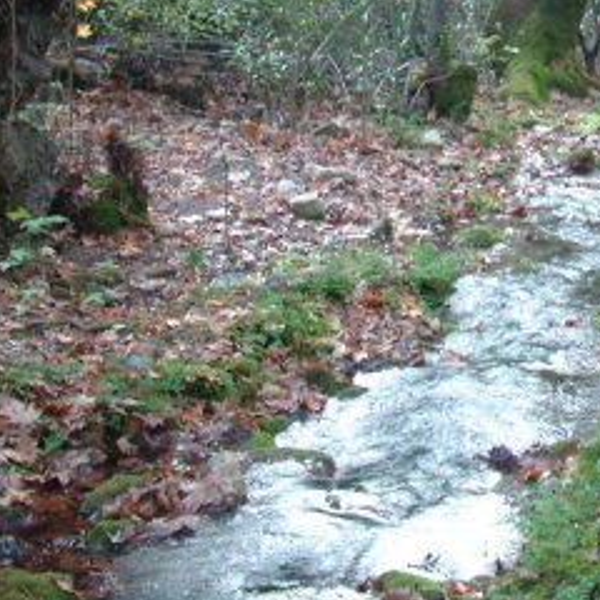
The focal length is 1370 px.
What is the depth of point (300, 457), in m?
5.99
